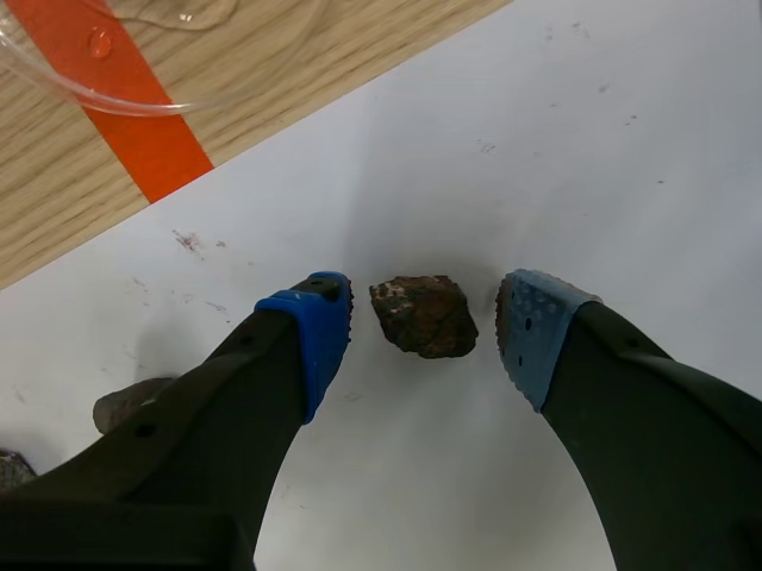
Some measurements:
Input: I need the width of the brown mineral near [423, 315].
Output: Probably around 2.2 cm.
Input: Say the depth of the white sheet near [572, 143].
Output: The camera is 10.5 cm from the white sheet near [572, 143].
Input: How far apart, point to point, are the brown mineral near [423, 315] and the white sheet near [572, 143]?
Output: Roughly 5.2 cm in a straight line.
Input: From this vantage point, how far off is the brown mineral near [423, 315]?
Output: I'd say 11.4 cm.
